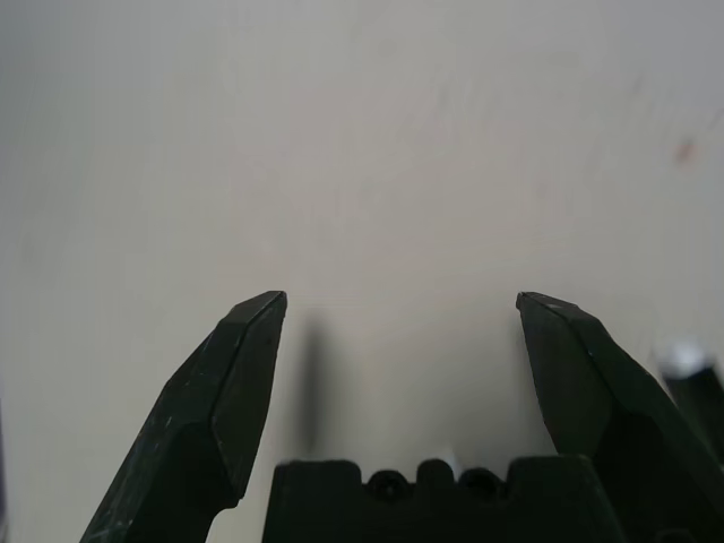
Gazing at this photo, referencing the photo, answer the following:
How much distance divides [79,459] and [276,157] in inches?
4.38

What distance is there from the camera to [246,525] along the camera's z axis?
13.1cm

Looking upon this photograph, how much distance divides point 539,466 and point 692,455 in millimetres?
26

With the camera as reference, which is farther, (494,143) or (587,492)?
(494,143)

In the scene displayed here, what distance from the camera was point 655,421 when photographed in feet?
0.237

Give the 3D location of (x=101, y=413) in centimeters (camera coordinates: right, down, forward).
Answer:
(-7.8, 4.4, 13.4)

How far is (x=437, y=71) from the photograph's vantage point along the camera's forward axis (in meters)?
0.155

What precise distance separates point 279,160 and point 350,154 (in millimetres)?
23

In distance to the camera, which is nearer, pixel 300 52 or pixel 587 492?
pixel 587 492

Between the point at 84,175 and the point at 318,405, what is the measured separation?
106 mm

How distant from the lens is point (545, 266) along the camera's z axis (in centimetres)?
14.6

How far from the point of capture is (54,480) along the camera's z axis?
131 millimetres

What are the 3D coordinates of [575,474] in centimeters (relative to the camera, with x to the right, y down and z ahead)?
(2.9, 2.8, 6.0)

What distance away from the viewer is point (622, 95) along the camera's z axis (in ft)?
0.510

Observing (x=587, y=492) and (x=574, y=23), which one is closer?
(x=587, y=492)

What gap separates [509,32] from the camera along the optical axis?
6.20 inches

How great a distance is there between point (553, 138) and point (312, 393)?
117 millimetres

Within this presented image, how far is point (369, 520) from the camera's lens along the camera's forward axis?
5.5 cm

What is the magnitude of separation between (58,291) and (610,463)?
0.508 ft

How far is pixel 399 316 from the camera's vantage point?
14.2cm

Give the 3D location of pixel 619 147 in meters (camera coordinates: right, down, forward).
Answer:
(0.090, -0.041, 0.153)
